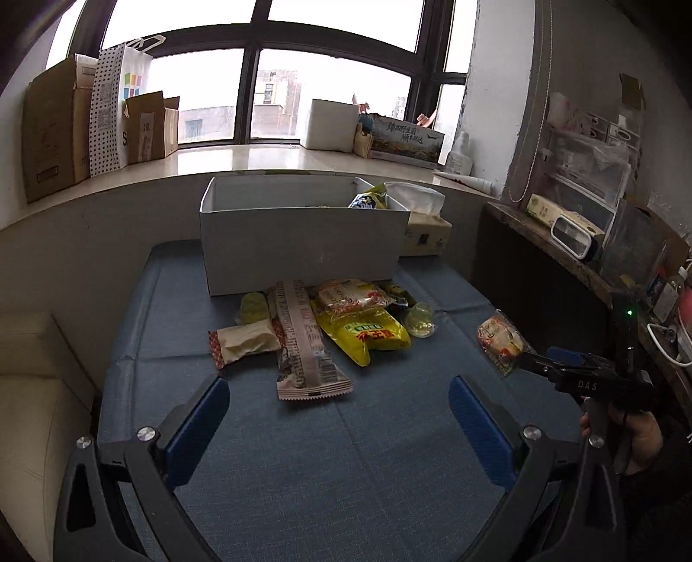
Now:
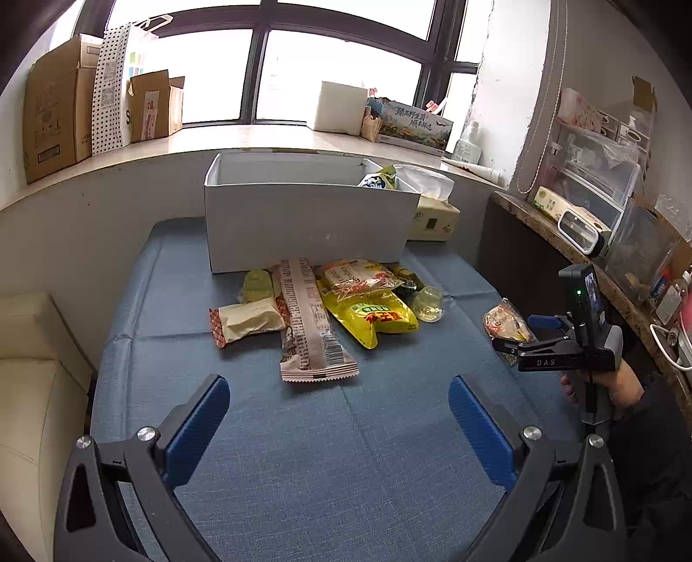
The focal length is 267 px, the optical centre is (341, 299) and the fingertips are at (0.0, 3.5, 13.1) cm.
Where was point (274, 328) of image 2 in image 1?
[270, 349]
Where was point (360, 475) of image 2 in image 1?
[355, 487]
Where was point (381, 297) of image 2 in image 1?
[374, 315]
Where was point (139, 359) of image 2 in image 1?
[142, 380]
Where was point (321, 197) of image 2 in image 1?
[313, 220]
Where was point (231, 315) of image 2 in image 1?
[229, 337]
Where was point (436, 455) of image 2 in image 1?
[430, 466]
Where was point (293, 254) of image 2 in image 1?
[288, 276]
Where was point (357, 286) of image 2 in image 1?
[350, 306]
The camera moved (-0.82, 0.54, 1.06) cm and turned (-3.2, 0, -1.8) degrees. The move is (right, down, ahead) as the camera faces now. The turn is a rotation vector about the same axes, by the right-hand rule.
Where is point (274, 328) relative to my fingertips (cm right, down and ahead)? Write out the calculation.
In image 1: (270, 349)
Lens distortion: small
Without the rotation = (270, 349) rotated by (3.2, 0, 1.8) degrees = (269, 331)
Parallax in x = 269 - 274 = -5 px, too small to triangulate
Estimated depth ≈ 25.8 cm
Right of the camera ≈ -6.7 cm
Down from the camera ≈ 2.9 cm
Offset = (right, down, depth) - fingertips = (-6.7, 2.9, 25.8) - (0.0, 3.5, 13.1) = (-6.7, -0.6, 12.7) cm
Between the fingers? no
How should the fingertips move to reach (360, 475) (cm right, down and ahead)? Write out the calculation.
In image 1: (355, 487)
Lens distortion: too large to triangulate
Estimated depth ≈ 17.5 cm
Right of the camera ≈ 1.5 cm
Down from the camera ≈ 13.8 cm
Offset = (right, down, depth) - fingertips = (1.5, 13.8, 17.5) - (0.0, 3.5, 13.1) = (1.5, 10.3, 4.4) cm
Between the fingers? no
